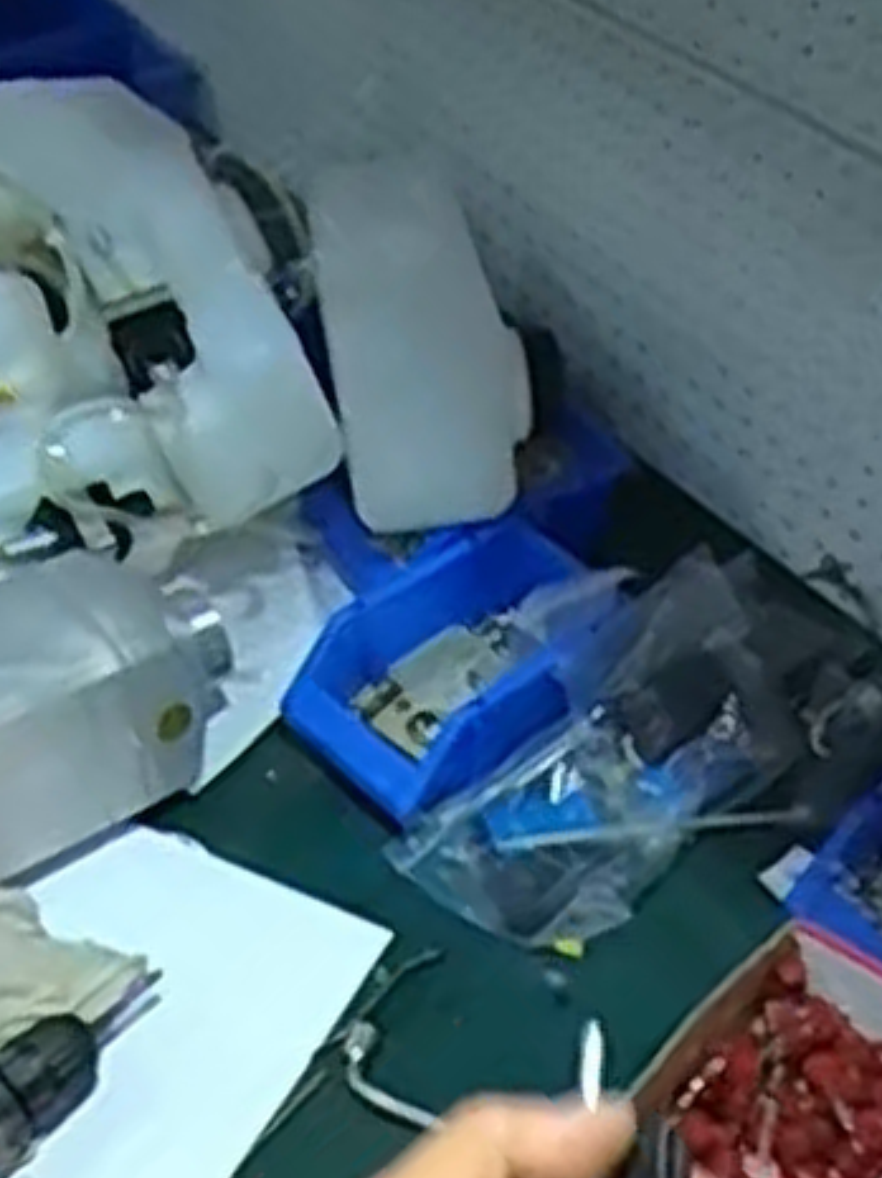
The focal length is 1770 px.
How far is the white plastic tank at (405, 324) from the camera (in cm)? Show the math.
Edge pixels: (391, 160), (458, 524)
Real size ≈ 22.5 cm
Size in pixels = √((458 − 391)² + (524 − 160)²) = 370 px
Depth = focal length × real size ÷ size in pixels = 1770 × 22.5 ÷ 370 = 107.6 cm
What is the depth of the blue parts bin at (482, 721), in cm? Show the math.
Edge pixels: (321, 760), (580, 561)
Real size ≈ 18.9 cm
Size in pixels = √((580 − 321)² + (760 − 561)²) = 327 px
Depth = focal length × real size ÷ size in pixels = 1770 × 18.9 ÷ 327 = 102.3 cm
